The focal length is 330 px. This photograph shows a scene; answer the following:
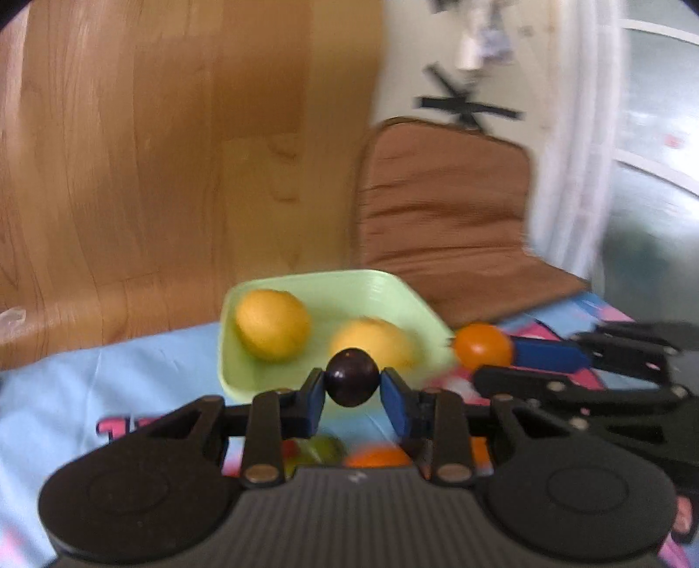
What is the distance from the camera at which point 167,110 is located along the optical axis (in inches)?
9.39

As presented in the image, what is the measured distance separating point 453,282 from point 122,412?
0.409 meters

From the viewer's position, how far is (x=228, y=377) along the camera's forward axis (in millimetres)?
201

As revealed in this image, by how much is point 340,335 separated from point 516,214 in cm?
46.4

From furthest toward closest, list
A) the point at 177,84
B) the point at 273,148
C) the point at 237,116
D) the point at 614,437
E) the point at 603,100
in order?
the point at 603,100
the point at 273,148
the point at 237,116
the point at 177,84
the point at 614,437

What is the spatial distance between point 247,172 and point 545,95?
562mm

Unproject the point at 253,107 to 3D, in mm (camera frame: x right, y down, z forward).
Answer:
(-107, -197, 278)

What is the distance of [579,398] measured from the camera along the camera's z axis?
10.8cm

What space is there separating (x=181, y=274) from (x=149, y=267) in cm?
4.2

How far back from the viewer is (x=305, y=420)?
104 millimetres

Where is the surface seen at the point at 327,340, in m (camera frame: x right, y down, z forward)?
(-0.030, 0.039, 0.319)

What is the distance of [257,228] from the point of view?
0.368 metres

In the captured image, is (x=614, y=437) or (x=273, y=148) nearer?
(x=614, y=437)

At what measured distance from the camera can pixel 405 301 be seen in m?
0.307

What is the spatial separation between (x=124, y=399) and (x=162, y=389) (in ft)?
0.128

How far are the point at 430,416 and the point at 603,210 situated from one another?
1.938 feet

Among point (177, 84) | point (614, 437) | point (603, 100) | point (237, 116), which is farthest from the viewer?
point (603, 100)

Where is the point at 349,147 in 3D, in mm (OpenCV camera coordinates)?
(-10, -184, 360)

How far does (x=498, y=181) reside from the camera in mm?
477

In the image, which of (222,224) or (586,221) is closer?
(222,224)

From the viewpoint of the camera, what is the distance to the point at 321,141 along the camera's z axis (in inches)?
13.37

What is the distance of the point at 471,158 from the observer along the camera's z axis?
43.2 centimetres

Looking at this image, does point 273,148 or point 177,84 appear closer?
point 177,84
